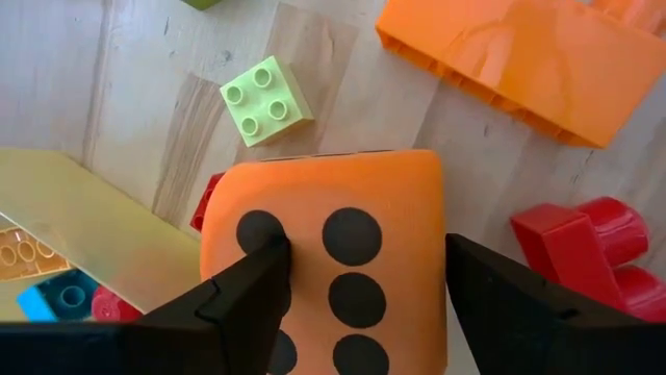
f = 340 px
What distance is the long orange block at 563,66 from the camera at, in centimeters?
The camera is 9.7 cm from the long orange block at 563,66.

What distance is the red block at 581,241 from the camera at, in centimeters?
The camera is 10.8 cm from the red block at 581,241.

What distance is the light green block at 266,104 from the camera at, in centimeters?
The camera is 13.7 cm from the light green block at 266,104.

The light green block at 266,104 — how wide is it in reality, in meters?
0.030 m wide.

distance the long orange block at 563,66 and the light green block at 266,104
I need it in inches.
Around 4.0 in, point to point.

